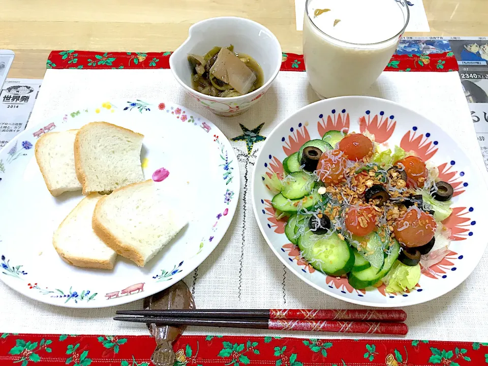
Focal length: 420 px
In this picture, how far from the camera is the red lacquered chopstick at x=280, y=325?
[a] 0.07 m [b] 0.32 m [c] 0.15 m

b

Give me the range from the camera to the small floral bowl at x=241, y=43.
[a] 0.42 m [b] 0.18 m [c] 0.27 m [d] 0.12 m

a

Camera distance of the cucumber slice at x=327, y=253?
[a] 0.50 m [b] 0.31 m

b

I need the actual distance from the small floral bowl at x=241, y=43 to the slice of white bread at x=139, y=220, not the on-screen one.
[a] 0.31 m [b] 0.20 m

b

